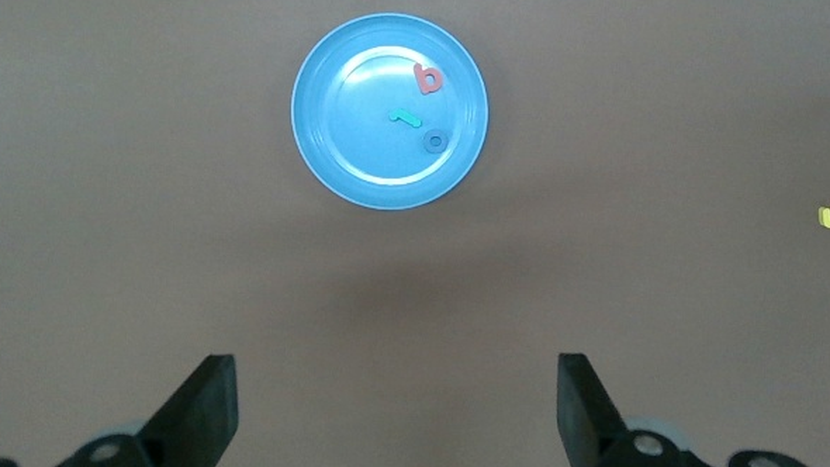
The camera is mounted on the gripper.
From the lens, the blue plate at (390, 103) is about 56.6 cm away.
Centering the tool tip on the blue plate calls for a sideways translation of 3.5 cm left.
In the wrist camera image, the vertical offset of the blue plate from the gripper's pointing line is 8.5 cm up.
